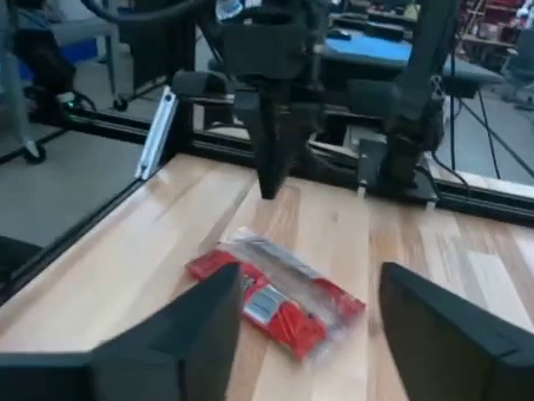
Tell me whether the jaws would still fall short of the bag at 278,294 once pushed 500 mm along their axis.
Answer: no
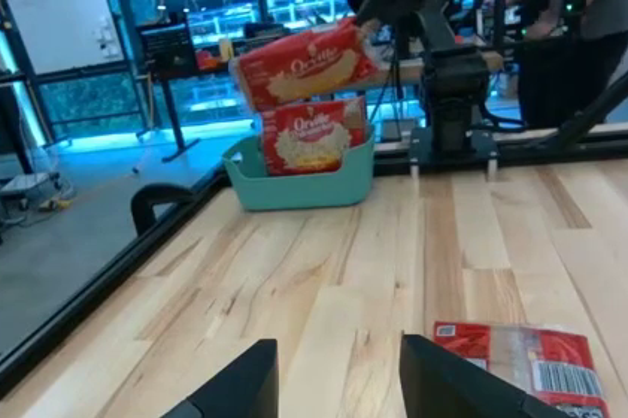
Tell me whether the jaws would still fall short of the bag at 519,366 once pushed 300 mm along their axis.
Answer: no
